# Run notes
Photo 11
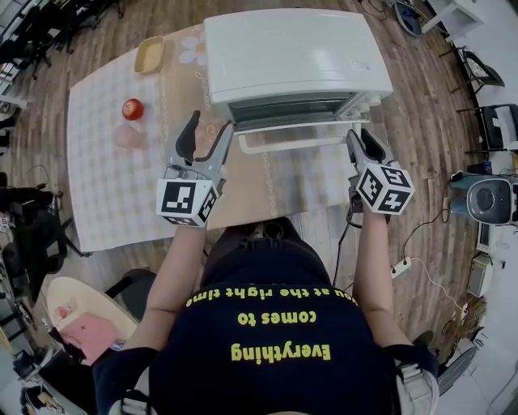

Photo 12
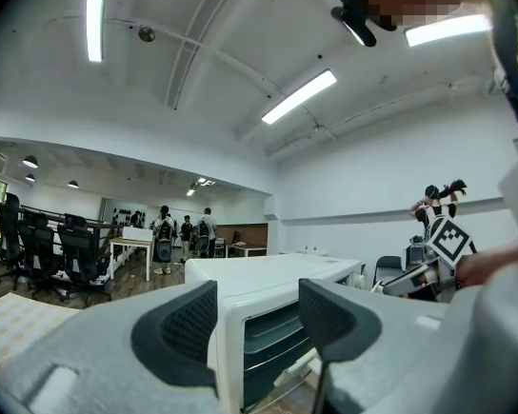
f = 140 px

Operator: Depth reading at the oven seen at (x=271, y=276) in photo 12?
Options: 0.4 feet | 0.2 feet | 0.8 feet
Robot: 0.8 feet
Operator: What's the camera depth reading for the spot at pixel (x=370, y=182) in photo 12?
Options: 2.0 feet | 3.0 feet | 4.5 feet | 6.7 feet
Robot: 6.7 feet
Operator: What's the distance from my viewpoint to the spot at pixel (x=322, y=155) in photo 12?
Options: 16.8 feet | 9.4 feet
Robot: 9.4 feet
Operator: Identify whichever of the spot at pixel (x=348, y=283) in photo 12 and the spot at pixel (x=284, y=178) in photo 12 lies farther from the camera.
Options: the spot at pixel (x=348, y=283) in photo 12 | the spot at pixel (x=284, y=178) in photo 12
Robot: the spot at pixel (x=284, y=178) in photo 12
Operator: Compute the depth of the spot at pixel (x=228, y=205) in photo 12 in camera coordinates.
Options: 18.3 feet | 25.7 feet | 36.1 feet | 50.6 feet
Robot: 18.3 feet
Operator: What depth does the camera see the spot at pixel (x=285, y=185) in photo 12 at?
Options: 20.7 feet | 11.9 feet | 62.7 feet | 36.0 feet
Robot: 11.9 feet
